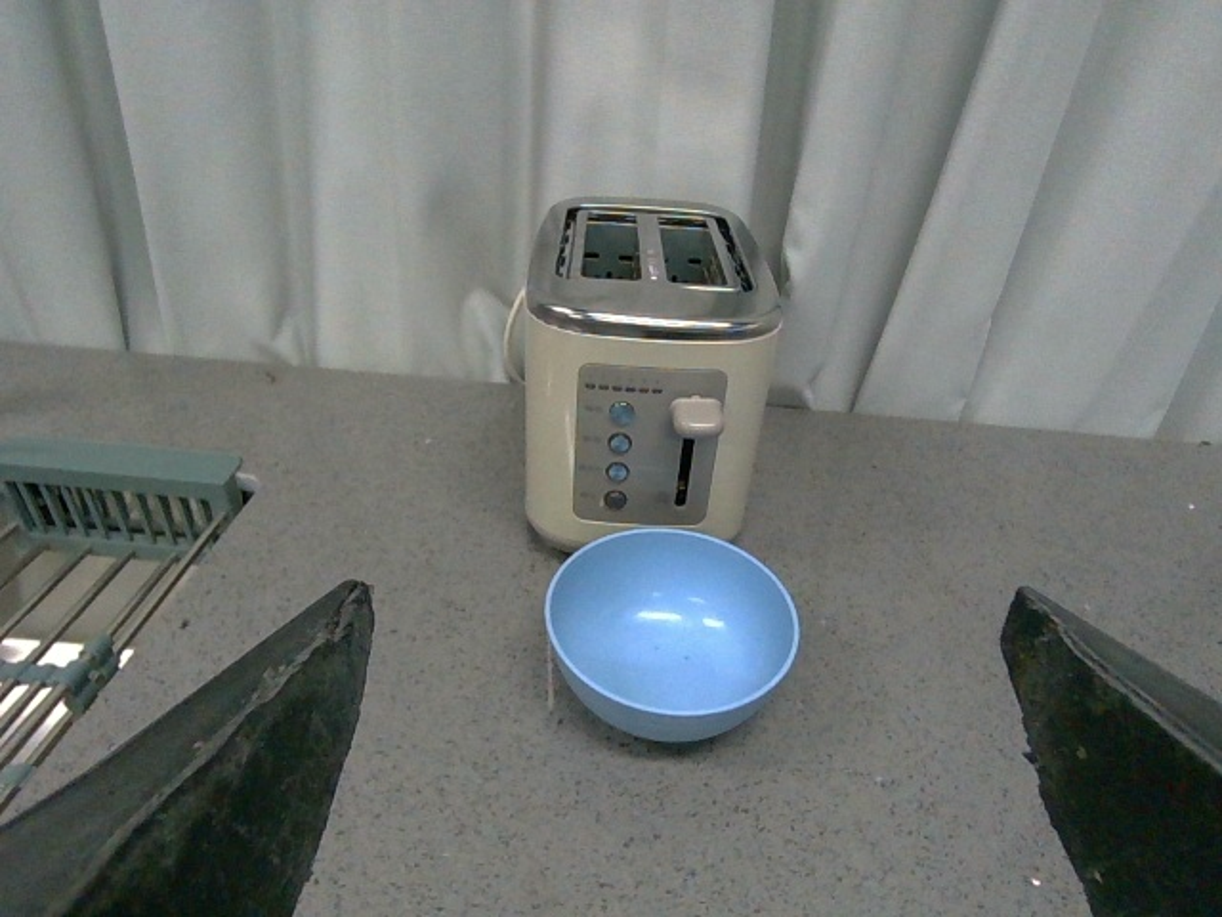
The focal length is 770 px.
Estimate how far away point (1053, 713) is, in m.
0.087
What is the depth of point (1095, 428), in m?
0.715
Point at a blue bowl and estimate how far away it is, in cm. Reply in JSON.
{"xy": [673, 629], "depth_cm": 46.2}
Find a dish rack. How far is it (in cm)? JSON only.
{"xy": [107, 524], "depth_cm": 60.9}
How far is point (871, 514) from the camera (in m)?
0.590
